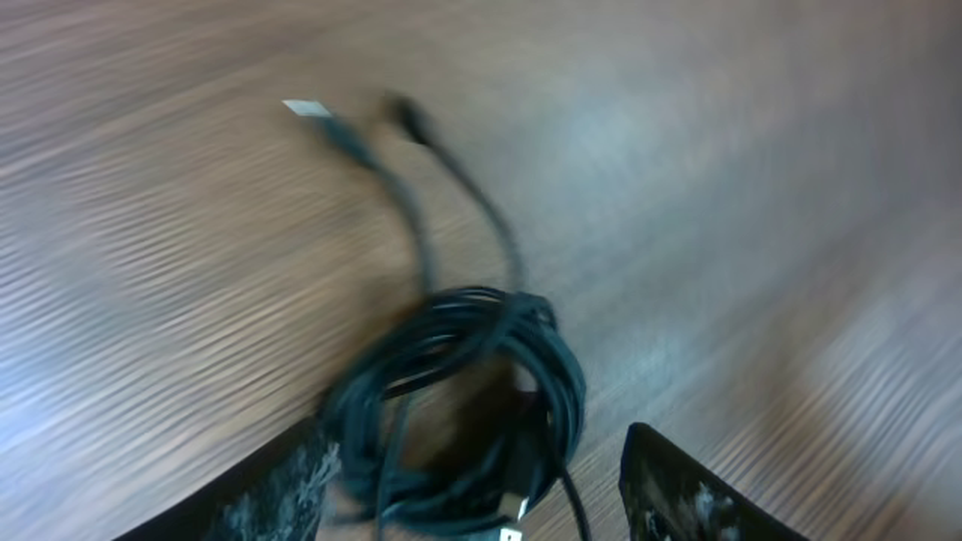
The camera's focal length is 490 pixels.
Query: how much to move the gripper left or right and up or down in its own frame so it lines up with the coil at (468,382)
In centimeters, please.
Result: Left 0.4 centimeters, down 4.6 centimeters.
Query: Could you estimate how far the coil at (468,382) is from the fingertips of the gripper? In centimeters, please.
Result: 8.8 centimeters.
